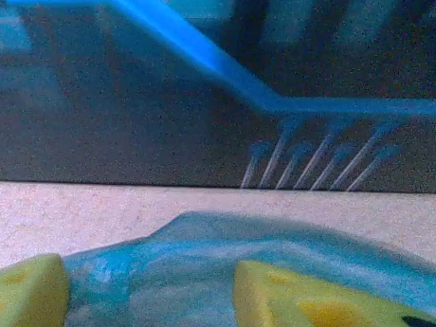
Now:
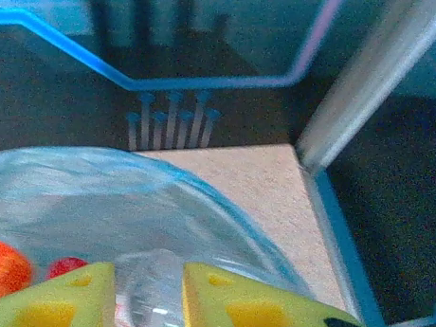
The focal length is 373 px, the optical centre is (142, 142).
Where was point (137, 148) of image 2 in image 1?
[252, 185]
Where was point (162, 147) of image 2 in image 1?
[288, 186]
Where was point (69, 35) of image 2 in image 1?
[190, 19]
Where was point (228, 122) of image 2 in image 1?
[406, 163]
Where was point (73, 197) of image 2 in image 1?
out of view
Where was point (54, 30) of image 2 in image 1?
[167, 10]
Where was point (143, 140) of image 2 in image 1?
[264, 177]
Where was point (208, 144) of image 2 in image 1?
[360, 188]
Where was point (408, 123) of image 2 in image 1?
out of view
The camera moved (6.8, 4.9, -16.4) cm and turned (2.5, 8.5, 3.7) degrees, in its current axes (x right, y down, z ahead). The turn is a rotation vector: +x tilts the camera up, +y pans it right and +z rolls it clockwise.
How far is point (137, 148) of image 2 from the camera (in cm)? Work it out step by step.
Match in image 1: (252, 185)
Lens distortion: small
With the camera's turn undone = (252, 185) rotated by (-2.5, -8.5, -3.7) degrees = (197, 195)
Disparity in x = 197 - 137 = 60 px
Pixels from centre = 197 - 142 = 55 px
Depth = (focal length * move right - pixels from centre * move ahead) / disparity = (373 * 6.8 - 55 * (-16.4)) / 60 = (2536.4 - (-902)) / 60 = 3438.4 / 60 = 57.3 cm
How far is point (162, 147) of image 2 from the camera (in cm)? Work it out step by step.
Match in image 1: (288, 186)
Lens distortion: small
With the camera's turn undone = (288, 186) rotated by (-2.5, -8.5, -3.7) degrees = (231, 193)
Disparity in x = 231 - 162 = 69 px
Pixels from centre = 231 - 142 = 89 px
Depth = (focal length * move right - pixels from centre * move ahead) / disparity = (373 * 6.8 - 89 * (-16.4)) / 69 = (2536.4 - (-1459.6)) / 69 = 3996 / 69 = 57.9 cm
